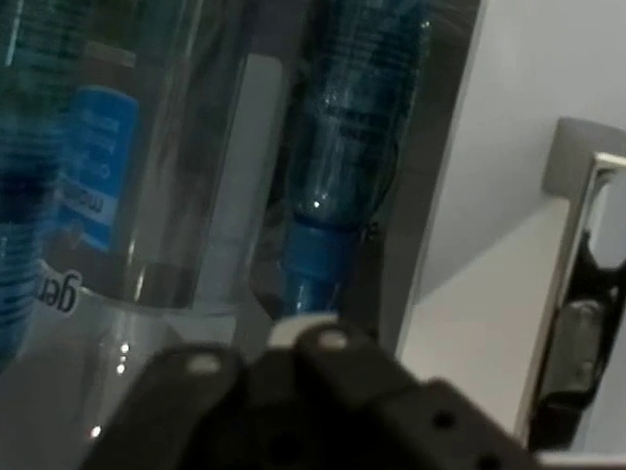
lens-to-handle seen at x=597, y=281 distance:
13.9 centimetres
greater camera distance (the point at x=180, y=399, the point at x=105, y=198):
The point at x=105, y=198
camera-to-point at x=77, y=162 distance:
25.5 centimetres
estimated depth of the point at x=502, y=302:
17.0 centimetres
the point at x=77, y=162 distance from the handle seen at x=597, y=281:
17.4 centimetres
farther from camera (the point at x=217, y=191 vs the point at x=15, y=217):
The point at x=217, y=191
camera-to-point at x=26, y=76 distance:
22.2 centimetres
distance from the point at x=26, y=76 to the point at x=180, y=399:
14.5 centimetres
